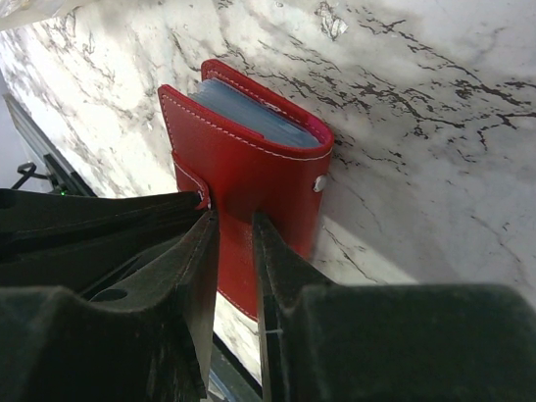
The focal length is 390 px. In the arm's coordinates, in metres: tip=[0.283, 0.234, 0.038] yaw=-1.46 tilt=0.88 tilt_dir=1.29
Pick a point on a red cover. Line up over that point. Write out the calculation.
Red cover: at (251, 174)
Going straight down, the gripper lands at: (244, 215)
Offset right in the picture ~ 0.006 m
Offset up in the picture ~ 0.023 m
Picture right, in the arm's axes = (cos(yaw), sin(yaw)) = (cos(-1.46), sin(-1.46)) = (0.111, -0.994)
Picture up, in the arm's axes = (-sin(yaw), cos(yaw)) = (0.994, 0.111)
Move = offset right * picture right + offset up * picture up = 0.006 * (0.111, -0.994) + 0.023 * (0.994, 0.111) = (0.024, -0.003) m
Goal = tip + move = (0.283, 0.234) + (0.024, -0.003) = (0.307, 0.231) m
Length of the move = sqrt(0.024**2 + (-0.003)**2) = 0.024 m
Already lined up (within 0.02 m)? 0.024 >= 0.02, so no
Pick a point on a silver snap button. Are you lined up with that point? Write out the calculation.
Silver snap button: at (320, 181)
Going straight down, the gripper lands at: (244, 215)
Offset right in the picture ~ 0.025 m
Offset up in the picture ~ 0.021 m
Picture right, in the arm's axes = (cos(yaw), sin(yaw)) = (cos(-1.46), sin(-1.46)) = (0.111, -0.994)
Picture up, in the arm's axes = (-sin(yaw), cos(yaw)) = (0.994, 0.111)
Move = offset right * picture right + offset up * picture up = 0.025 * (0.111, -0.994) + 0.021 * (0.994, 0.111) = (0.024, -0.023) m
Goal = tip + move = (0.283, 0.234) + (0.024, -0.023) = (0.307, 0.211) m
Length of the move = sqrt(0.024**2 + (-0.023)**2) = 0.033 m
Lined up (within 0.02 m)? 0.033 >= 0.02, so no
